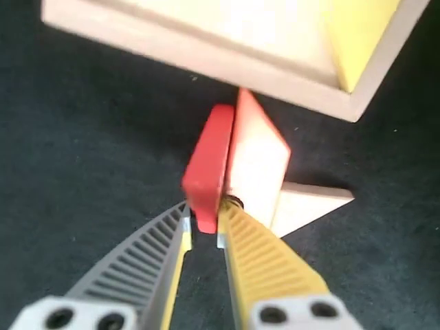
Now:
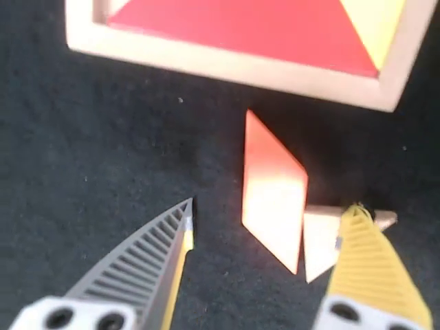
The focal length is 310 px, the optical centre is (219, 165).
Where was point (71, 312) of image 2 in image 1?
on the gripper
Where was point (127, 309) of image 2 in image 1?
on the gripper
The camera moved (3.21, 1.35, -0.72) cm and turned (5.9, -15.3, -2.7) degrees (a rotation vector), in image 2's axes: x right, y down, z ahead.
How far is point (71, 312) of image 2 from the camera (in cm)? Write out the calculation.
Match in image 1: it moves with the camera, so can't triangulate
Depth by eye ≈ 7.2 cm
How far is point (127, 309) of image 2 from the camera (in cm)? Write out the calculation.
Match in image 1: it moves with the camera, so can't triangulate
Depth by eye ≈ 7.3 cm
